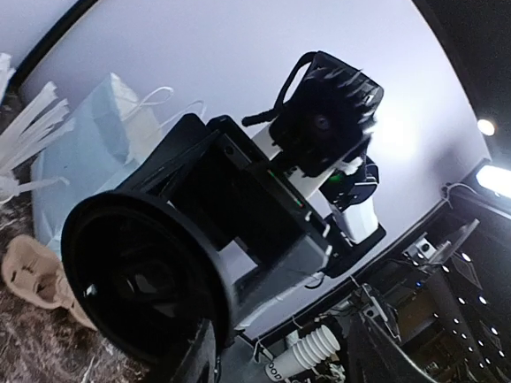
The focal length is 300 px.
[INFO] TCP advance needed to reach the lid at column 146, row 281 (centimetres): 2.9
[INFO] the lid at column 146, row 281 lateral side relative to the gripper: left
